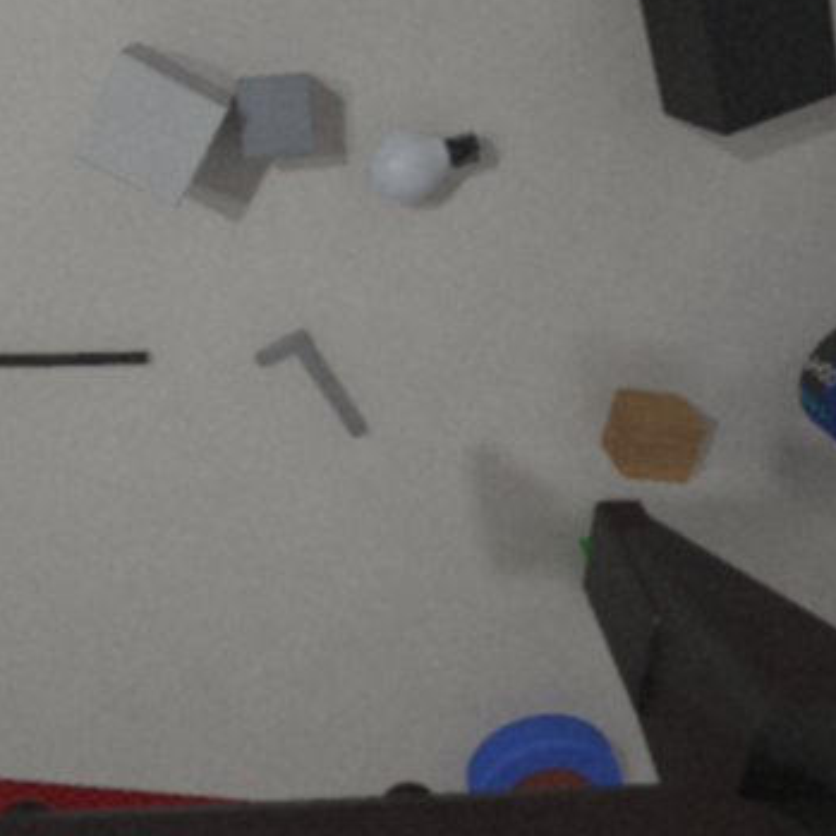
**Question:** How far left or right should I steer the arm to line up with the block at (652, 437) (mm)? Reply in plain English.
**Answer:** I need to move sideways to line up with the block at (652, 437), and the move is 163mm right.

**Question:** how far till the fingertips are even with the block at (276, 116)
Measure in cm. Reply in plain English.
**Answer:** Moving straight along its axis, the tool tip reaches the level of the block at (276, 116) after 21.6cm.

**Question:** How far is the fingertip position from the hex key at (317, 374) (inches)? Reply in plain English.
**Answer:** The Euclidean distance from the gripper fingertips to the hex key at (317, 374) is 9.9in.

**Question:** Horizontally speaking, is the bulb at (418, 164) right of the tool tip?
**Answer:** yes

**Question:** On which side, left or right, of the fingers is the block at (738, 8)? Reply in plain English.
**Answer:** In the photo, the block at (738, 8) is found to the right of the gripper.

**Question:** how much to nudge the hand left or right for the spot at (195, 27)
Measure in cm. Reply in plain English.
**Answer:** Laterally, the spot at (195, 27) lies away from the gripper tips by 3.5cm left.

